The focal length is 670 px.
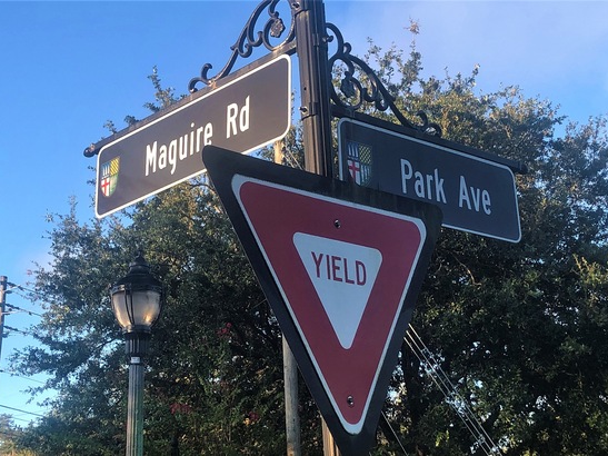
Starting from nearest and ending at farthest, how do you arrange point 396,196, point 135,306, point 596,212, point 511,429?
point 396,196, point 135,306, point 511,429, point 596,212

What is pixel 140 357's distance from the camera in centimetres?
536

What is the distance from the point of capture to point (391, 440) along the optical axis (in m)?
11.9

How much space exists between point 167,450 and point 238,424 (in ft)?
3.69

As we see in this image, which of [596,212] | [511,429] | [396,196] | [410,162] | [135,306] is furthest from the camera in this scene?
[596,212]

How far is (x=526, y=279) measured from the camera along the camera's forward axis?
440 inches

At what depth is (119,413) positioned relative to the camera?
1138cm

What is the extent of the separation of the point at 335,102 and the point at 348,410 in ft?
4.29

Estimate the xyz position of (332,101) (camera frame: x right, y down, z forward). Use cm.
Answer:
(11, -48, 252)

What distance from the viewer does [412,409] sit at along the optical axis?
1238cm

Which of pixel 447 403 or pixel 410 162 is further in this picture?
pixel 447 403

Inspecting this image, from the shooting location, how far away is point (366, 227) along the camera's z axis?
1.71 meters

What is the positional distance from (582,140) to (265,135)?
1289 centimetres

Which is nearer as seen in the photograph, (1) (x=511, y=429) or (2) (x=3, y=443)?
(1) (x=511, y=429)

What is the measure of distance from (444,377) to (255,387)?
10.9 feet

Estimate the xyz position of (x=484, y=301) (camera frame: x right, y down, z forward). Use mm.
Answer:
(2985, 1226, 11179)

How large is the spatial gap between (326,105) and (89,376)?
36.8 ft

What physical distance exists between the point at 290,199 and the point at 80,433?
11.3 meters

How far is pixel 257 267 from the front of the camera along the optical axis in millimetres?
1429

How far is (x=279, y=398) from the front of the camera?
39.0ft

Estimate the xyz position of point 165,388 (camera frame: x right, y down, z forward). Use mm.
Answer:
(-2529, 2922, 12074)

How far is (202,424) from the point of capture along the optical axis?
9.68 m

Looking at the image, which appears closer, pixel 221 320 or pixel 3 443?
pixel 221 320
